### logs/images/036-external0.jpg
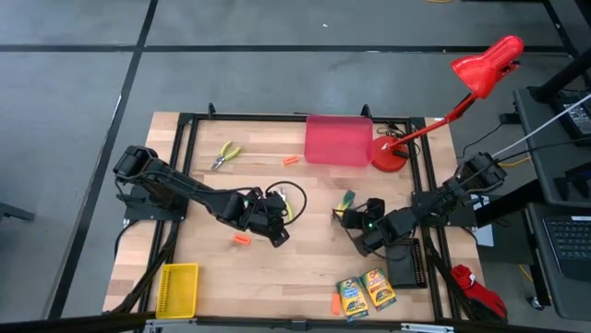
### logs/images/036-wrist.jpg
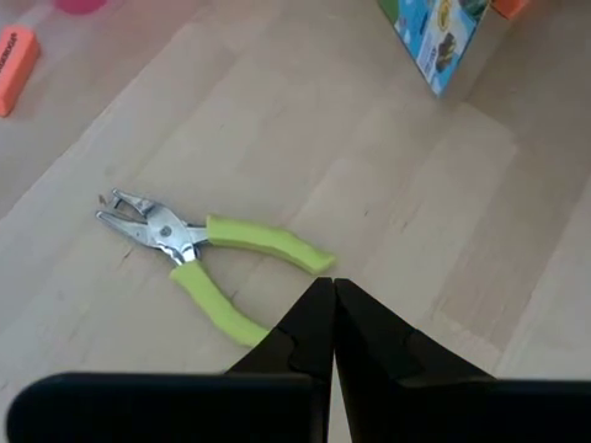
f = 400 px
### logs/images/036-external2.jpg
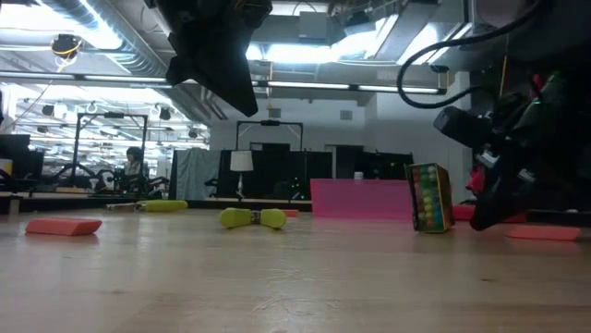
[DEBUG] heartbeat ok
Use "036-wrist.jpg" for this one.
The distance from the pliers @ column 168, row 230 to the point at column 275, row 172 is 7.3 centimetres.
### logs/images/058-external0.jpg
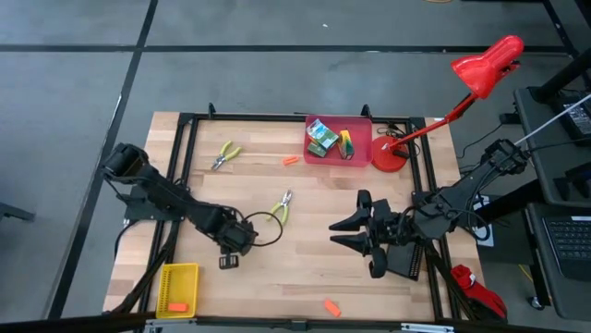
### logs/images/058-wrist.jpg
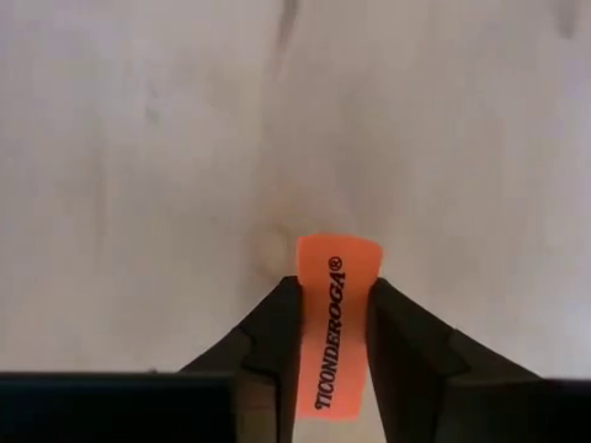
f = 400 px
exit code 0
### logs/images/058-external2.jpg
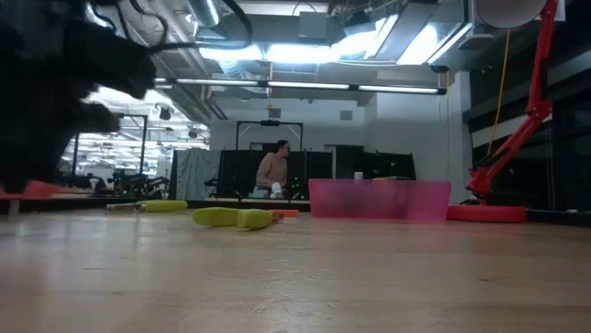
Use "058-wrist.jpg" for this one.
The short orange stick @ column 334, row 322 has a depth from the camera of 9.9 centimetres.
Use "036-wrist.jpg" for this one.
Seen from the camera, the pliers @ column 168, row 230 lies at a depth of 22.0 centimetres.
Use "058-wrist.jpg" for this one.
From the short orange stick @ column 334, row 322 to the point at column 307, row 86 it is 7.2 centimetres.
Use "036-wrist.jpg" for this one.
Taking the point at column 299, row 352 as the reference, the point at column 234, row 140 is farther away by 18.7 centimetres.
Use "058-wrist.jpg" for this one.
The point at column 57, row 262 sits 12.9 centimetres from the camera.
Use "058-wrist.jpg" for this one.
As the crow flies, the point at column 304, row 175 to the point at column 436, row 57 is 5.5 centimetres.
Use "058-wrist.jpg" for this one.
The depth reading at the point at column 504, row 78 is 12.9 centimetres.
